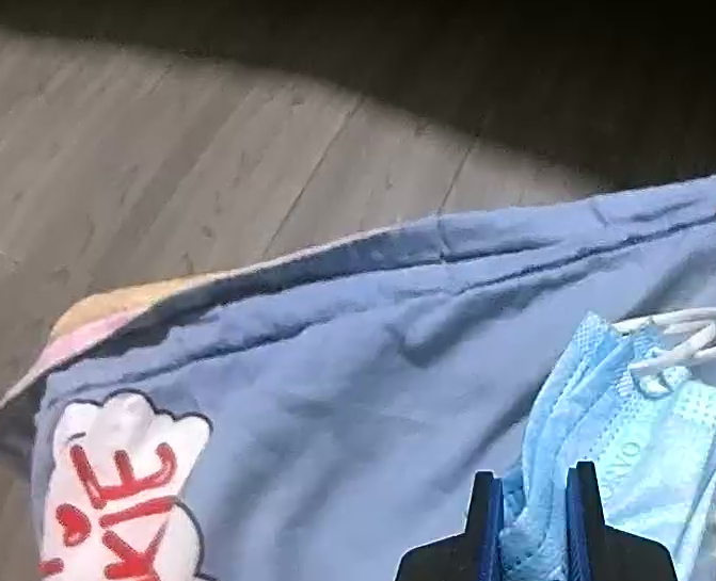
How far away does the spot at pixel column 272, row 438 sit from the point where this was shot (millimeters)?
187 mm
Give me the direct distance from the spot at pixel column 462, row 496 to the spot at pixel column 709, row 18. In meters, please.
0.676 m
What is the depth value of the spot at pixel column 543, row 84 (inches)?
23.3 in
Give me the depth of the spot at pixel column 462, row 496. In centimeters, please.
18.1 cm
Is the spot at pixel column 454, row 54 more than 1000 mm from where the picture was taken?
No
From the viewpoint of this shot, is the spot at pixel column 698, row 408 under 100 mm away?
No
